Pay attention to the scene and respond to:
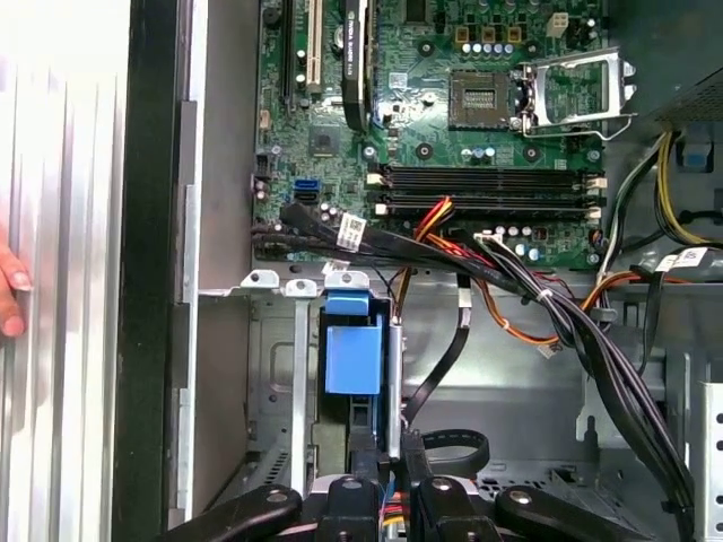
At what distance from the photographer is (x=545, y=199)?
1.000 feet

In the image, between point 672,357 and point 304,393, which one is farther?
point 672,357

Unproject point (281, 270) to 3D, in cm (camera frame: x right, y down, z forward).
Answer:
(-5.6, -0.4, 32.5)

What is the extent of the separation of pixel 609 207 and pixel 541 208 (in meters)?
0.068

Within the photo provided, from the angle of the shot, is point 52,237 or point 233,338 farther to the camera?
point 52,237

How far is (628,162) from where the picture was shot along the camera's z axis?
1.045 feet

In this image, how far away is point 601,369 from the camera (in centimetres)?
21.9

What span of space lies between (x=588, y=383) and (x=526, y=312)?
0.235 feet

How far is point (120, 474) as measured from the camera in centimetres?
15.9

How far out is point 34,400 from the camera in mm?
341

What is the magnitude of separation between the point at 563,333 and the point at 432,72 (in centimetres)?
20.0

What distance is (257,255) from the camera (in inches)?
12.44

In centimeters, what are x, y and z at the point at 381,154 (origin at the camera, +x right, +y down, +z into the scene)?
(1.6, -8.6, 31.8)

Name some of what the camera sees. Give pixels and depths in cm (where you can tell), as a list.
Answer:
- flat black wire [446,358]
- bright blue carrier [354,350]: 17.4 cm

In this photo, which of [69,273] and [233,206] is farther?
[69,273]

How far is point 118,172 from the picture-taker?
0.342m

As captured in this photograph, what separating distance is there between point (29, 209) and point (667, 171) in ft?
1.509

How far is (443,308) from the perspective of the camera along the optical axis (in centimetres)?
32.9
